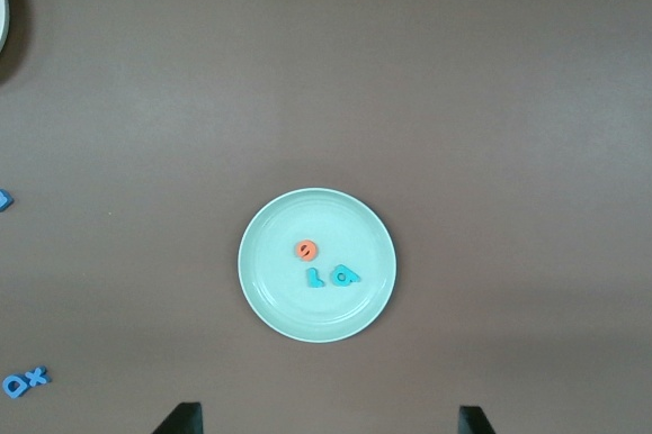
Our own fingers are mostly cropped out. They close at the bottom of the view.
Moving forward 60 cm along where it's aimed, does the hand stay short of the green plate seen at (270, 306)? no
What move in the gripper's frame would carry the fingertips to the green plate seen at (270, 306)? 10.6 cm left, 5.2 cm down and 40.3 cm forward
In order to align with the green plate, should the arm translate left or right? left
